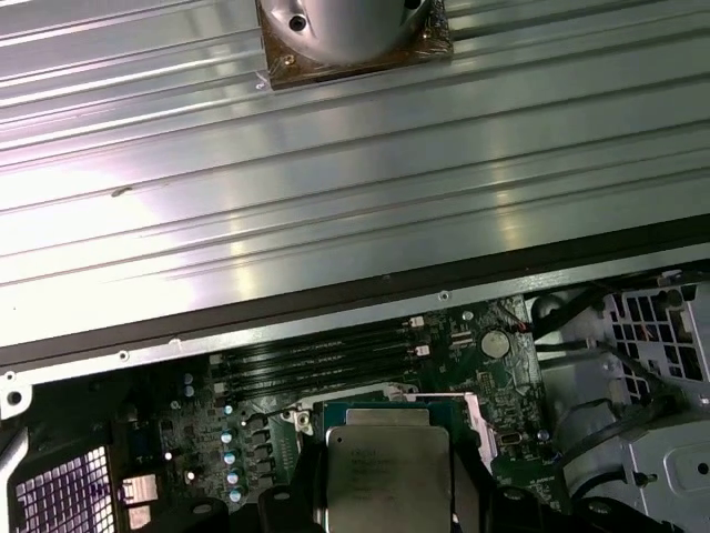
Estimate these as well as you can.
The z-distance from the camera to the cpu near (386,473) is 14.8 centimetres.
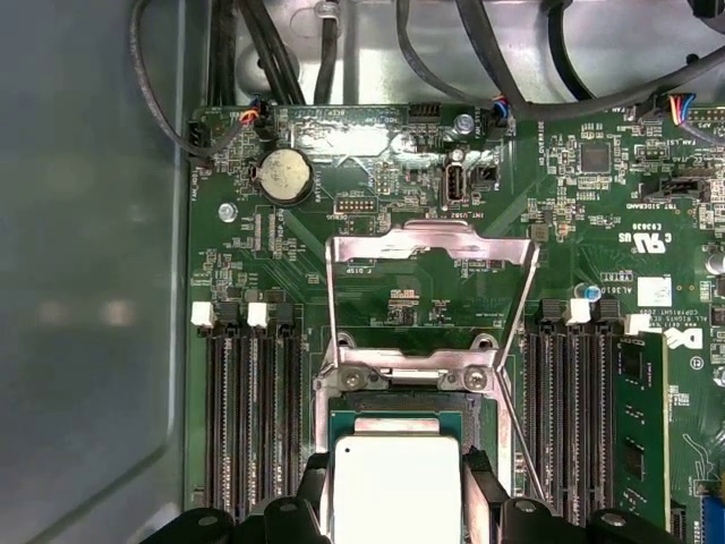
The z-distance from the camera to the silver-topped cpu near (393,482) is 14.2 centimetres.
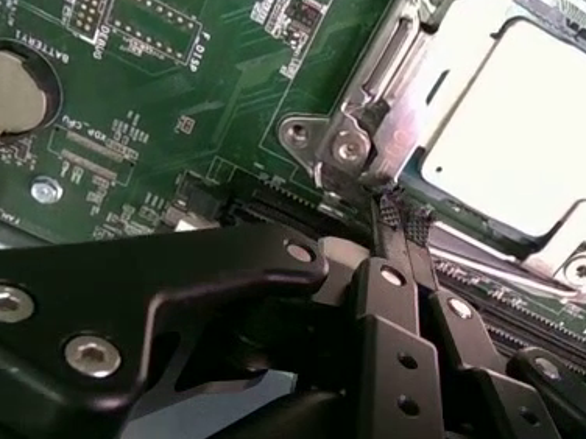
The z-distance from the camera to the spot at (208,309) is 9.6 centimetres.
